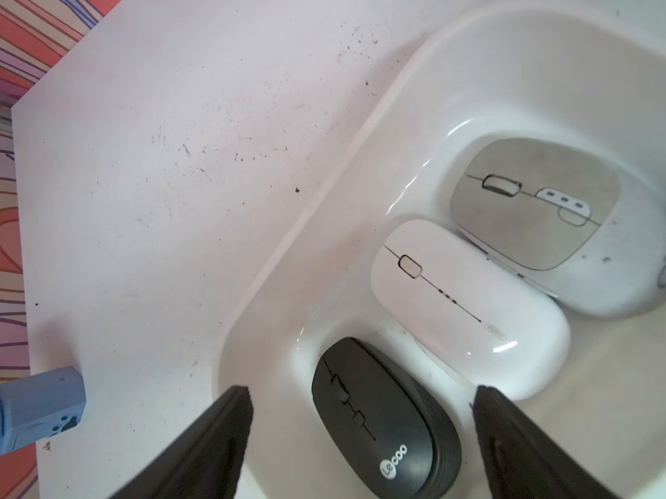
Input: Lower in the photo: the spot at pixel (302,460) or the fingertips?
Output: The spot at pixel (302,460).
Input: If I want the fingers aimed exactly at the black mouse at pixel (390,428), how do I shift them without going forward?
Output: 1.7 cm right and 6.5 cm down.
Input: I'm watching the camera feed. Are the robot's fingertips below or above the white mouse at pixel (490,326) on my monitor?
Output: Below.
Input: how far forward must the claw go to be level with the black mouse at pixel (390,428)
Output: Approx. 3.2 cm.
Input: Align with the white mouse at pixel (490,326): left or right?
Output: Right.
